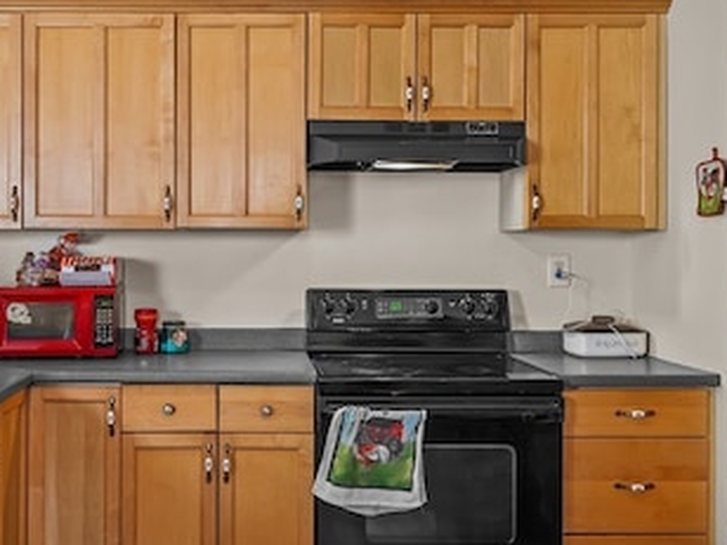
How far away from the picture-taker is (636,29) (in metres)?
2.99

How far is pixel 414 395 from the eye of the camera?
2.58 m

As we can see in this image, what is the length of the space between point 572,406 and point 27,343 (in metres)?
1.80

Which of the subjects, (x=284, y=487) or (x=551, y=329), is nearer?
(x=284, y=487)

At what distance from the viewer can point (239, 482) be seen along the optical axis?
254 cm

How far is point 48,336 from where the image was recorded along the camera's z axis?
2.73 meters

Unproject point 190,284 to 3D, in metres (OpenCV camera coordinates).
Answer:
(-0.67, 0.05, 3.12)

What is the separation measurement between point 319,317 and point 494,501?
94 centimetres

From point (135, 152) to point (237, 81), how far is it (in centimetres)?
43

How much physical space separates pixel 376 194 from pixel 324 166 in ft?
1.18

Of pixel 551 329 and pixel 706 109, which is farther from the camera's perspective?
pixel 551 329

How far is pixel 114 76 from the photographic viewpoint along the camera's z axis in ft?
9.02

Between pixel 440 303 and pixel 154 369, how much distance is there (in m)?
1.14

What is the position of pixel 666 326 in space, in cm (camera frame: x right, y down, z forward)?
(105, 19, 305)

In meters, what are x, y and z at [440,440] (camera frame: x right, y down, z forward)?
(0.22, 0.51, 2.57)

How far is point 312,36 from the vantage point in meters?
2.82

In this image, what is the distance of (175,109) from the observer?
2765 millimetres

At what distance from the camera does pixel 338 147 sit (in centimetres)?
279

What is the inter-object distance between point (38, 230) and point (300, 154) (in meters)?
1.03

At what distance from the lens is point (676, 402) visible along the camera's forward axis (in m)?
2.72
